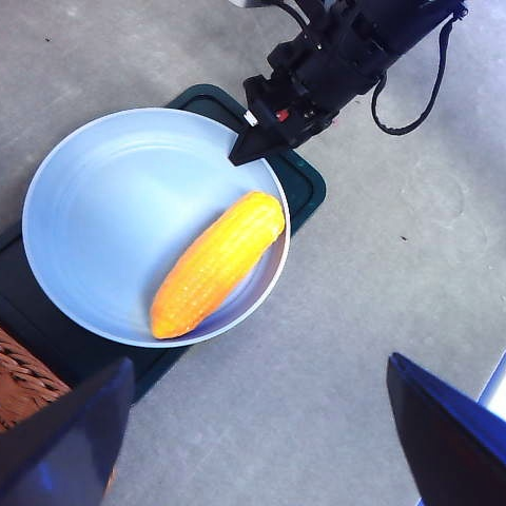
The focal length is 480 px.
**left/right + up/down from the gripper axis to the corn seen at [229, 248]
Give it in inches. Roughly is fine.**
1in left; 2in down

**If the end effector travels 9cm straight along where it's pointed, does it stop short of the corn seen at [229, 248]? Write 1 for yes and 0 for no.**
1

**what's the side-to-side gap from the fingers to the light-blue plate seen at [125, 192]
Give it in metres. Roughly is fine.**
0.11m left

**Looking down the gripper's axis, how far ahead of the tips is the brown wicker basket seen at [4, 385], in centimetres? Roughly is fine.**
15cm

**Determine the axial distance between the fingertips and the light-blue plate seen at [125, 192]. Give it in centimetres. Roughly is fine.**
28cm

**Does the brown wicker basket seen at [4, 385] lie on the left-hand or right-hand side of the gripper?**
left

